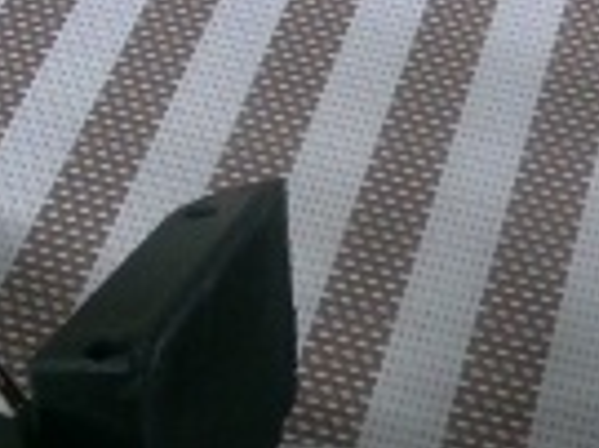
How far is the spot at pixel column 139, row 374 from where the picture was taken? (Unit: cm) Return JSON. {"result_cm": 6.9}
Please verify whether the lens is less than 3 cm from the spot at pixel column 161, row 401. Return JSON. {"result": false}
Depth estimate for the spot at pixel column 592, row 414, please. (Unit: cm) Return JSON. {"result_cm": 13.1}
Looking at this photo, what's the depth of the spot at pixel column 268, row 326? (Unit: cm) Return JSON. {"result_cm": 9.4}
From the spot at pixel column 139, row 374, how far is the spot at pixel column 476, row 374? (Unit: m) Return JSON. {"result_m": 0.077}
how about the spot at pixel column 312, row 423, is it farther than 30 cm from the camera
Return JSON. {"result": false}
